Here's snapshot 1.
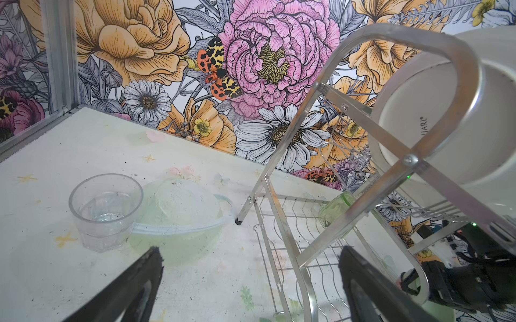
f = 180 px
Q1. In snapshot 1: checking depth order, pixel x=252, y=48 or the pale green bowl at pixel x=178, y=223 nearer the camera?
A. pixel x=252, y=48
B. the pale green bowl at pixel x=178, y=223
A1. B

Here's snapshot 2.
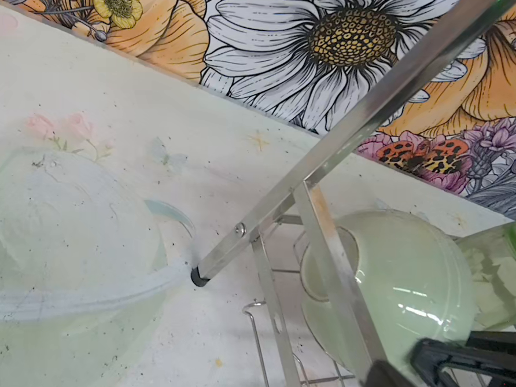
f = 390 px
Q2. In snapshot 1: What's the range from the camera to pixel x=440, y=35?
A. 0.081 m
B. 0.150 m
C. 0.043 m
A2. B

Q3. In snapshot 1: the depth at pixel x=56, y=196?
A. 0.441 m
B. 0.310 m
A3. B

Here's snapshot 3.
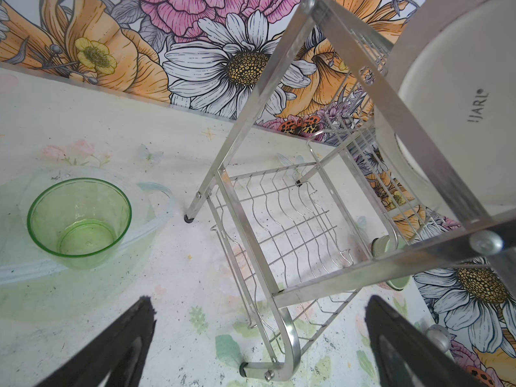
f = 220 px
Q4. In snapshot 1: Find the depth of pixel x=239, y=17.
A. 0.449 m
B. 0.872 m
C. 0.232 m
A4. A

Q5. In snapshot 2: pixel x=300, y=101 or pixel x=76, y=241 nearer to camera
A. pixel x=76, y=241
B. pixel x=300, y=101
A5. A

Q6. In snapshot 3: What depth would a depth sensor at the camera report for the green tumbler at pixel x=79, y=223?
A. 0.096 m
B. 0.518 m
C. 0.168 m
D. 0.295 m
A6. D

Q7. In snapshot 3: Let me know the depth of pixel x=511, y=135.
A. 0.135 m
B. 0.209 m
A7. A

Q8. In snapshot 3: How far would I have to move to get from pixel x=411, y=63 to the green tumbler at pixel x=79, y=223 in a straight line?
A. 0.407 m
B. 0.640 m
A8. A

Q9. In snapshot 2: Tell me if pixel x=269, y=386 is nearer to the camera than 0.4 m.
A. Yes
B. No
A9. A

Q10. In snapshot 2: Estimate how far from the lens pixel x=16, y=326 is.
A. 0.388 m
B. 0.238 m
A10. B

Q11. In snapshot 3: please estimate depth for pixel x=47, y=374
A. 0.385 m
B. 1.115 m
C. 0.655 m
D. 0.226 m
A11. D

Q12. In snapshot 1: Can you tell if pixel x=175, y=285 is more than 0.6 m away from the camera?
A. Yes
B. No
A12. B

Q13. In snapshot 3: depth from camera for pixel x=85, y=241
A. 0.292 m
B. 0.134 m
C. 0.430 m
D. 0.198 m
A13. A

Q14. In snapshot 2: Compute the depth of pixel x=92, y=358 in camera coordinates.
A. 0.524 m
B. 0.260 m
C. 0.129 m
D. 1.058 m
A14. B

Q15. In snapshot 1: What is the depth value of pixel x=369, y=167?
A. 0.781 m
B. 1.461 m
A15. A

